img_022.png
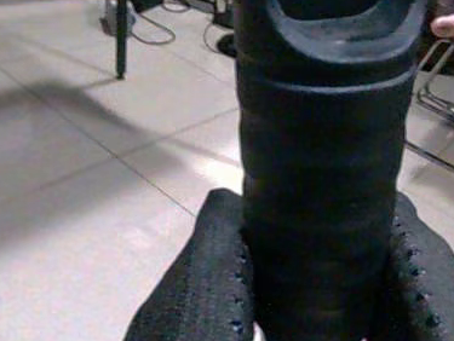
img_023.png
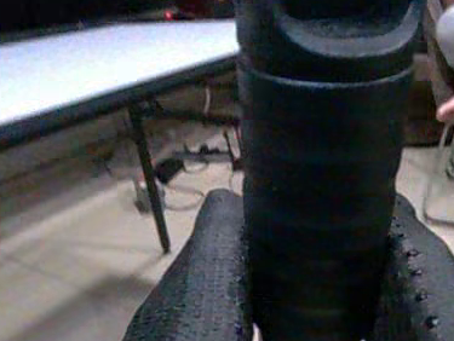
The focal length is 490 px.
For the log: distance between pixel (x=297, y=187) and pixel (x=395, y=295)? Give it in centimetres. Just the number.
2.2
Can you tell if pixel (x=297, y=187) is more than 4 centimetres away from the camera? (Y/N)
Y.
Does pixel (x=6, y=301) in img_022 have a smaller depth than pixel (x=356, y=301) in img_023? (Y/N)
N.
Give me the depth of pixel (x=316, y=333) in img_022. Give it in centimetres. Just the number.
7.8
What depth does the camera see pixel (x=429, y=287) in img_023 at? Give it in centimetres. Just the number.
6.4
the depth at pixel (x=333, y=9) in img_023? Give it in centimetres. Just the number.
6.3
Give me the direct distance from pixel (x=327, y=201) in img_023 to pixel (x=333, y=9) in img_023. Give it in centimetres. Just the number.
2.6
